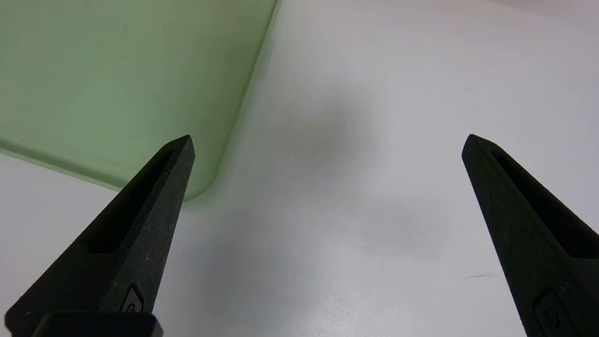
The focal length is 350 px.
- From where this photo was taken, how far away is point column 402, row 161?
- 25.9 cm.
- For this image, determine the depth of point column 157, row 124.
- 25.7 cm.
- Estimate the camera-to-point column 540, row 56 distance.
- 26.9 cm.
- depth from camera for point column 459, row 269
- 25.3 cm.
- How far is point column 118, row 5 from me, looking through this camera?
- 26.5 cm.
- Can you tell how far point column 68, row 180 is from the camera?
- 25.3 cm.
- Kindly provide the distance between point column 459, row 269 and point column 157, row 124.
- 24.3 cm.
